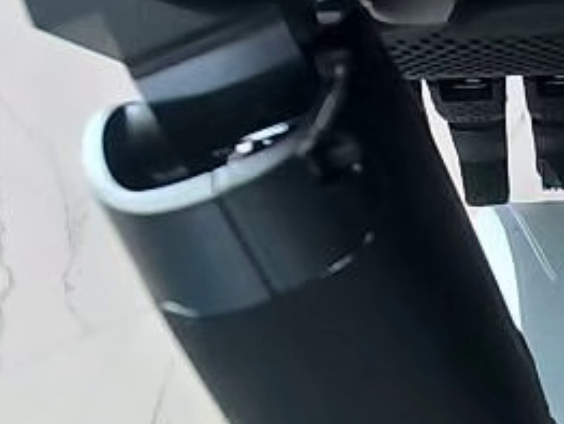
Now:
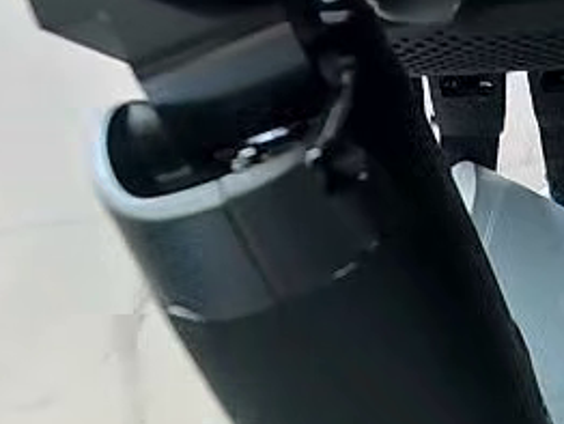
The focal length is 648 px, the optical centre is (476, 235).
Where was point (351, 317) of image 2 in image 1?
on the gripper
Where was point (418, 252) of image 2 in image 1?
on the gripper
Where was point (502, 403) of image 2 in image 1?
on the gripper
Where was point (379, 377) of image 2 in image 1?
on the gripper
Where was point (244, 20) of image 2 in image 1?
on the gripper
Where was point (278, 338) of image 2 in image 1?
on the gripper
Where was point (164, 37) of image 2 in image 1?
on the gripper
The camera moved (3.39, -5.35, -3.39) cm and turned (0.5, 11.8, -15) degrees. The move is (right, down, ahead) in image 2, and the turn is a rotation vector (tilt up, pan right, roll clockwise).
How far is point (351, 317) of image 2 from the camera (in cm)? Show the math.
In image 1: it moves with the camera, so can't triangulate
Estimated depth: about 6.2 cm
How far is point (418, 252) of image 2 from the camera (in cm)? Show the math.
In image 1: it moves with the camera, so can't triangulate
Estimated depth: about 6.4 cm
